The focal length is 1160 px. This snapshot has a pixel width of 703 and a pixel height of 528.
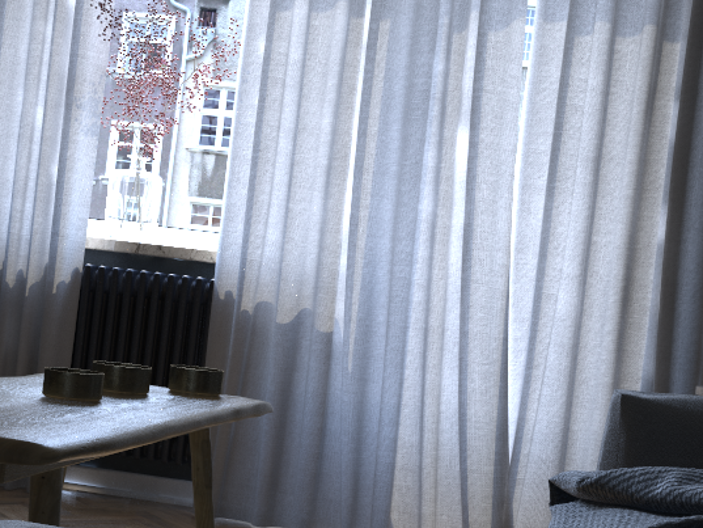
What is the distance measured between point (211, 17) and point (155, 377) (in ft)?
4.18

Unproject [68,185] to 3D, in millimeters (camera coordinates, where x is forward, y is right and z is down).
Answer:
(3677, -890, -245)

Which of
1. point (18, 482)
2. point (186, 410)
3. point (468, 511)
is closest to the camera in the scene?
point (186, 410)

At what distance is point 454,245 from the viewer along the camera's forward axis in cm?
351

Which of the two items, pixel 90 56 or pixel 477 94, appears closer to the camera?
pixel 477 94

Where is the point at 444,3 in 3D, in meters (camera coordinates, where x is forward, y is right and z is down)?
(3.56, 0.28, -0.78)

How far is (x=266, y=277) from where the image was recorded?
11.8 feet

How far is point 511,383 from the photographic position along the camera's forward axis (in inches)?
137

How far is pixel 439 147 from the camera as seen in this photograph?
3.50m

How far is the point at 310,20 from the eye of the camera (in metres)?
3.60

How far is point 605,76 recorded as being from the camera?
3492 mm

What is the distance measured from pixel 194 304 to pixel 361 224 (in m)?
0.60

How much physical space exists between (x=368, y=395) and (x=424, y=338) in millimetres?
247

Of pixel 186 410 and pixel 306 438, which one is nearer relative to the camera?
pixel 186 410

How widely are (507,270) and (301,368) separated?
27.4 inches

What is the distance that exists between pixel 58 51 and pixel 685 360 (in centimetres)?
214

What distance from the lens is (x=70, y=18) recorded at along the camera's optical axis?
374 centimetres

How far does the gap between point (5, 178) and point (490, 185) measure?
5.06 ft

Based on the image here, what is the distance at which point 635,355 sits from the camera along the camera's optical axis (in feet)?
11.1

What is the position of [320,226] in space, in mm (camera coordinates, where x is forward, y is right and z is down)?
(3587, -97, -115)

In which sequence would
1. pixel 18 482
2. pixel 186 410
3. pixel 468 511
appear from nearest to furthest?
pixel 186 410 < pixel 468 511 < pixel 18 482

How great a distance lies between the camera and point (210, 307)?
12.0 ft

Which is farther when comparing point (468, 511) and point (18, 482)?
point (18, 482)
